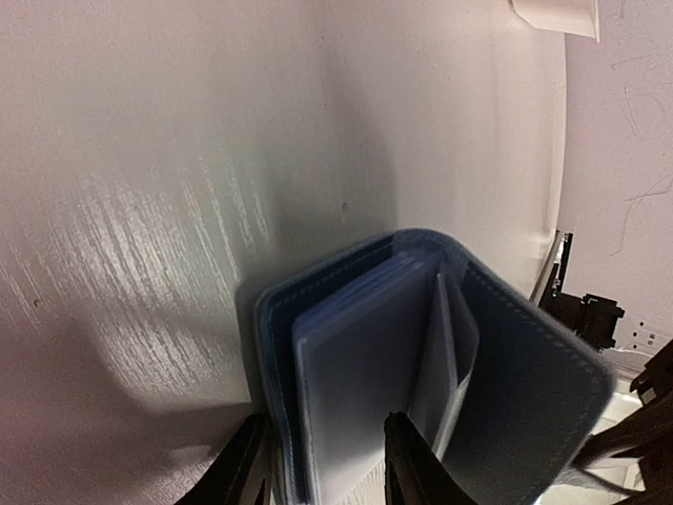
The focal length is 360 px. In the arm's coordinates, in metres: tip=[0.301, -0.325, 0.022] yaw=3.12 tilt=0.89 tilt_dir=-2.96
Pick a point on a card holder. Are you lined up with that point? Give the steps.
Card holder: at (557, 384)
Where the gripper would land, going straight down: (322, 430)
Offset right in the picture ≈ 0.027 m
Offset up in the picture ≈ 0.023 m
Picture right, in the arm's axes = (cos(yaw), sin(yaw)) = (cos(3.12), sin(3.12)) = (-1.000, 0.022)
Picture up, in the arm's axes = (-sin(yaw), cos(yaw)) = (-0.022, -1.000)
Move = offset right * picture right + offset up * picture up = 0.027 * (-1.000, 0.022) + 0.023 * (-0.022, -1.000) = (-0.028, -0.022) m
New position = tip + move = (0.301, -0.325) + (-0.028, -0.022) = (0.273, -0.347) m
Length of the move = sqrt((-0.028)^2 + (-0.022)^2) = 0.036 m
Lined up (within 0.02 m)? 0.036 >= 0.02, so no
